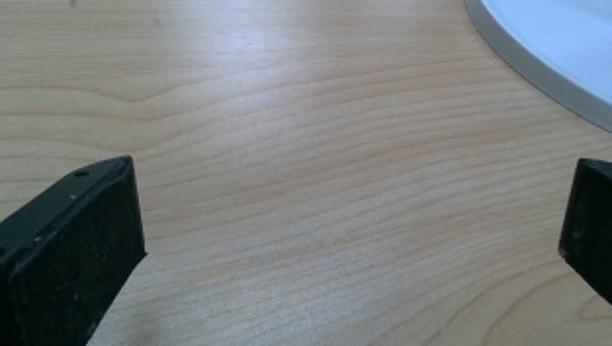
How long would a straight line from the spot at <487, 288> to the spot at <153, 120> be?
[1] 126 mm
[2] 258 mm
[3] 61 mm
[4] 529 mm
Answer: 1
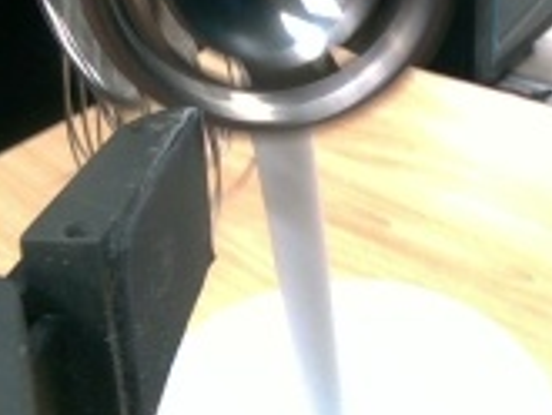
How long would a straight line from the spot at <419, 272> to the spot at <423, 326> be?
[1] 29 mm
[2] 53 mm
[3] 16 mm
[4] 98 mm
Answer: 2
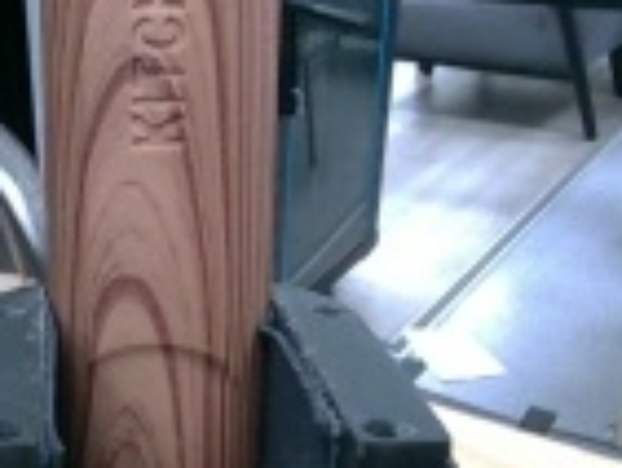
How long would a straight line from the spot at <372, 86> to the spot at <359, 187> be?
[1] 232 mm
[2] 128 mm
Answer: 1
